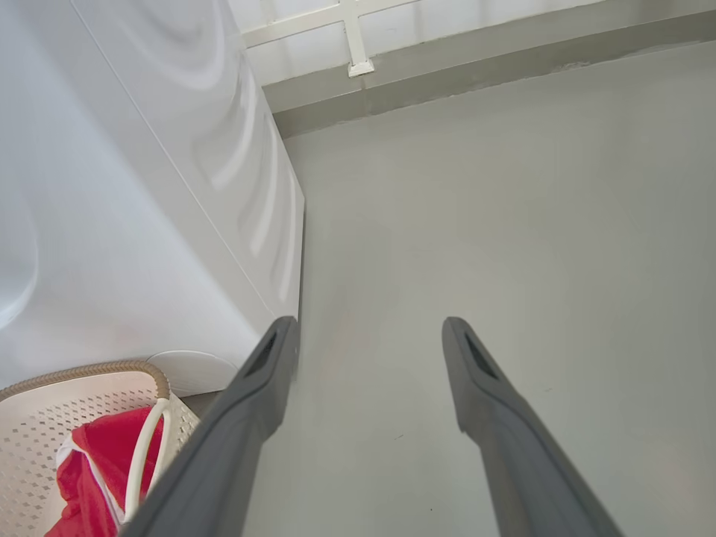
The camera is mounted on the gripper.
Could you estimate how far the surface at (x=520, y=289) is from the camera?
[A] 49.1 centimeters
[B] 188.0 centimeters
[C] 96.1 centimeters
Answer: A
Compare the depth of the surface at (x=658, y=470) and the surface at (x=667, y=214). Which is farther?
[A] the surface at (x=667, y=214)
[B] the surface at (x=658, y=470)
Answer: A
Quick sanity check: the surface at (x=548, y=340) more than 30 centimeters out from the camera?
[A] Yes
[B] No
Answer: A
